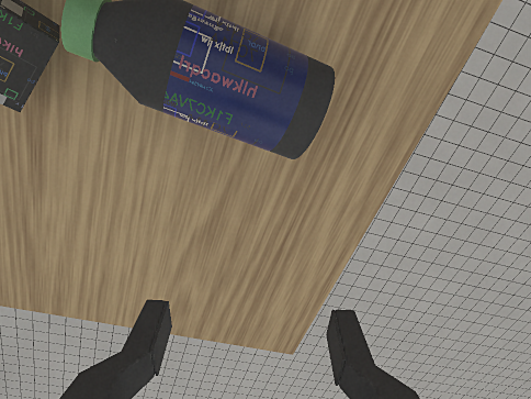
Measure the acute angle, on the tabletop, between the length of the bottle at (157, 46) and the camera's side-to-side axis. 23 degrees
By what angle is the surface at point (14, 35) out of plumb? 66 degrees
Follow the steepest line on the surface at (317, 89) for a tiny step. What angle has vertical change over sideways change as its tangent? 37 degrees
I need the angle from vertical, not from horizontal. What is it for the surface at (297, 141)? 68 degrees
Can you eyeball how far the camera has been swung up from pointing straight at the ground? 30 degrees
